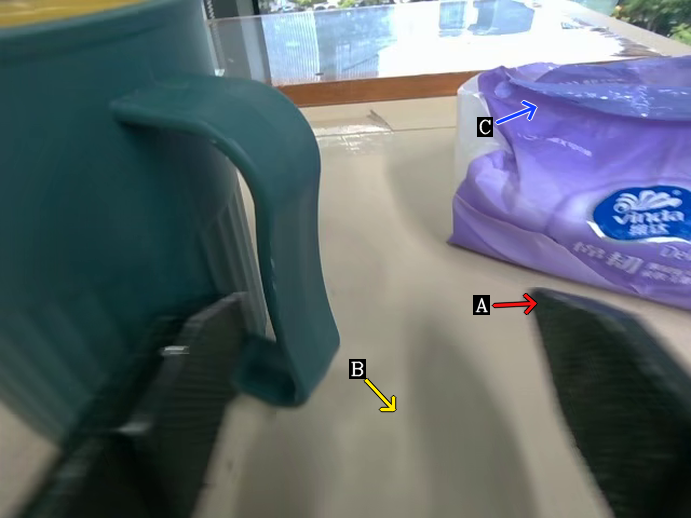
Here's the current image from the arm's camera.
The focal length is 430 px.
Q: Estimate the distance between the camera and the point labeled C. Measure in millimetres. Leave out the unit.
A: 150
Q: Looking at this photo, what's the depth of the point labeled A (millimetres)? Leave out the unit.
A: 96
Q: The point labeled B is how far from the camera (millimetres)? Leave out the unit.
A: 115
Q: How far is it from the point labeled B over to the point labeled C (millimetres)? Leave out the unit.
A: 115
